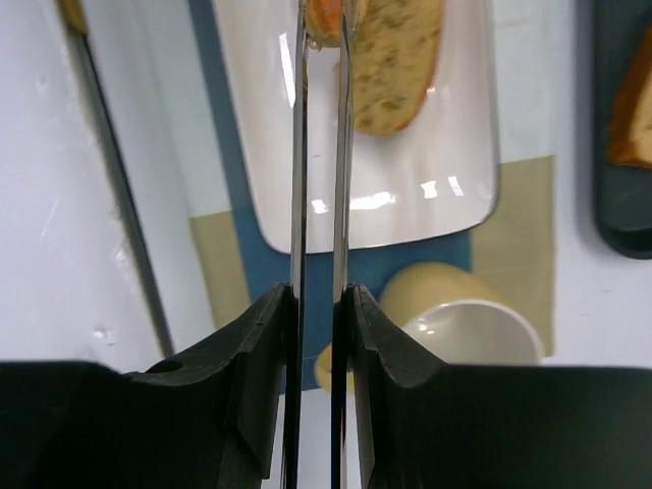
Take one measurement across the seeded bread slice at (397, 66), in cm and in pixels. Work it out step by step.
True size ≈ 4.9 cm
Edges: (351, 63), (435, 69)
Size in pixels = √((435 − 351)² + (69 − 63)²) = 84 px
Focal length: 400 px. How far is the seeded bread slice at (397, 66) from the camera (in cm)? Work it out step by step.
Distance = focal length × true size ÷ size in pixels = 400 × 4.9 ÷ 84 = 23.3 cm
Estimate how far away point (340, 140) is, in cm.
24.9
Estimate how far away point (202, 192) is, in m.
0.271
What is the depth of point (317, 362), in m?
0.306
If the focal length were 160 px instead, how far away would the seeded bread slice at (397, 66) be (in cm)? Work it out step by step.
Distance = focal length × true size ÷ size in pixels = 160 × 4.9 ÷ 84 = 9.3 cm
